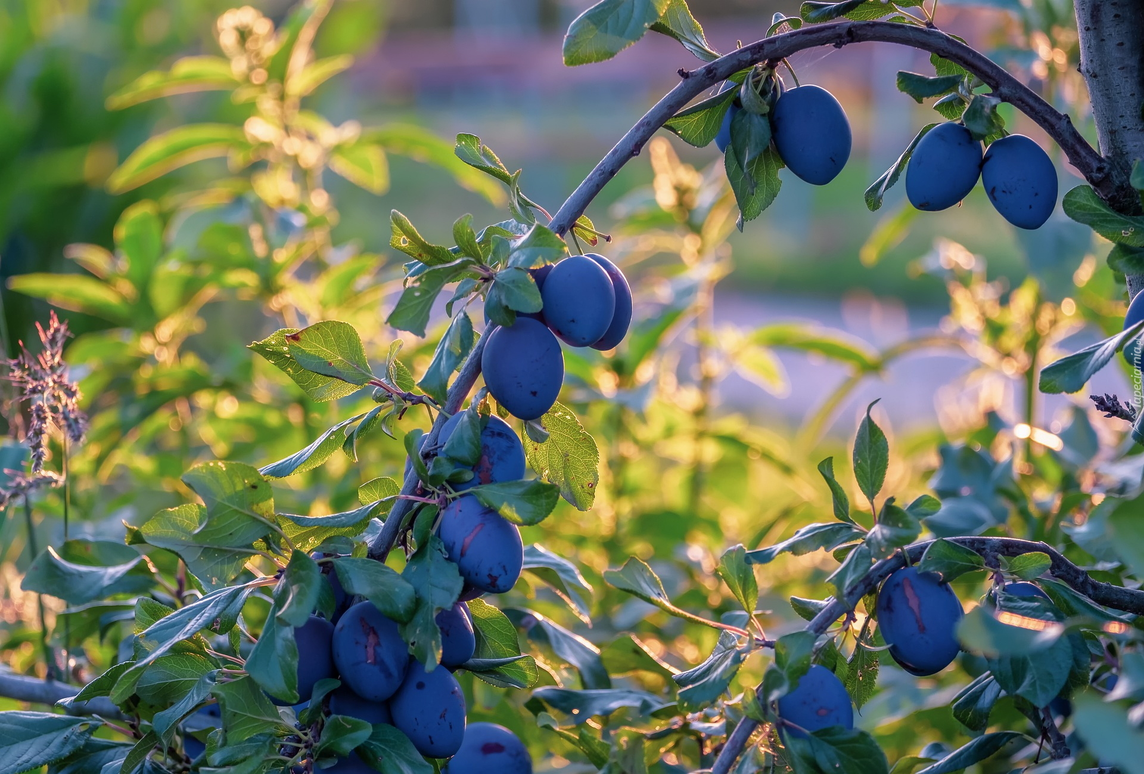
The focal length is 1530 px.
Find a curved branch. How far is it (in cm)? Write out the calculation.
Location: (839, 39)
Edges: (624, 135), (1068, 117)
Apparent size = √((1068 − 624)² + (135 − 117)²) = 444 px
Actual size ≈ 16.2 cm
Depth = focal length × actual size ÷ apparent size = 1530 × 16.2 ÷ 444 = 55.8 cm
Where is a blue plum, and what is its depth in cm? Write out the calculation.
Location: (919, 621)
Edges: (905, 567), (933, 673)
Apparent size = √((933 − 905)² + (673 − 567)²) = 110 px
Actual size ≈ 3.9 cm
Depth = focal length × actual size ÷ apparent size = 1530 × 3.9 ÷ 110 = 54.2 cm
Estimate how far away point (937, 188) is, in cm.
58.3
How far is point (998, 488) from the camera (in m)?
0.811
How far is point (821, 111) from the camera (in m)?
0.578
